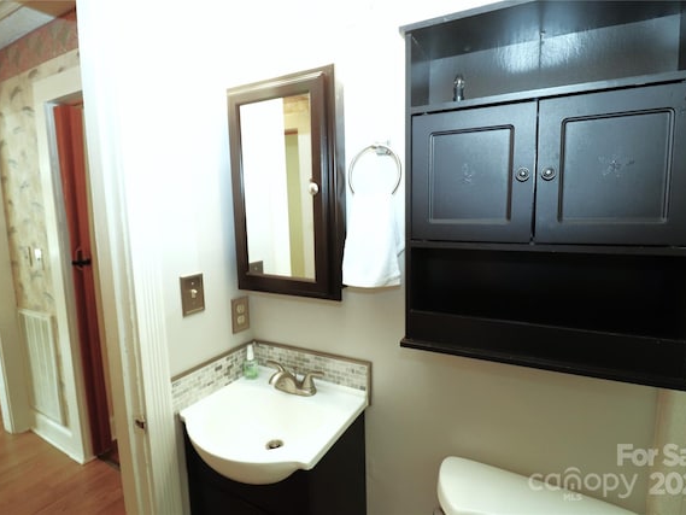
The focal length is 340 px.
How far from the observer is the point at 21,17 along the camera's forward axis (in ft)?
5.72

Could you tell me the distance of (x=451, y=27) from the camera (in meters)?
0.85

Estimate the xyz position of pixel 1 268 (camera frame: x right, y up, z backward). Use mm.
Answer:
(-2197, -70, -2293)

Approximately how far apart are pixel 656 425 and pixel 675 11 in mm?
1014

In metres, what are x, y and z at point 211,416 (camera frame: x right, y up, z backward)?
(-0.45, -0.55, -1.19)

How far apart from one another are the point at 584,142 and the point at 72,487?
9.14 ft

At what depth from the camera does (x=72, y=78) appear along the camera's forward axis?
5.53 feet

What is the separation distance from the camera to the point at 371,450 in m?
1.30

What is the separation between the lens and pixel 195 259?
1.23 m

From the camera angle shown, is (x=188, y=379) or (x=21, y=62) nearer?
(x=188, y=379)

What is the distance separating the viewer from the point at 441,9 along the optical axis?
39.0 inches

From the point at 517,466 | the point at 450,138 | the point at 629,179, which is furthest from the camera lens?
the point at 517,466

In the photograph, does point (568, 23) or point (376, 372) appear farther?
point (376, 372)

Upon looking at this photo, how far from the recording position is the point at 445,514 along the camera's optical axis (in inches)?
37.8

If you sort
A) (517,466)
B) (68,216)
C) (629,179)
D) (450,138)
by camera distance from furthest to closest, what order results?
(68,216)
(517,466)
(450,138)
(629,179)

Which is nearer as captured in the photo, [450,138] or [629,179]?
[629,179]

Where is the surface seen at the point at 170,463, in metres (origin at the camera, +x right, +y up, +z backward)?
(-0.58, -0.70, -1.18)

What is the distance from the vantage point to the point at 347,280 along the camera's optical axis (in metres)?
1.07

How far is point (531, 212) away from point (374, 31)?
755 mm

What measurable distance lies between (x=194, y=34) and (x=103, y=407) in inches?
84.6

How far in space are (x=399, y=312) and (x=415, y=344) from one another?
199mm

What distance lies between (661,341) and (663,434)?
315mm

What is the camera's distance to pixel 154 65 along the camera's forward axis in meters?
1.08
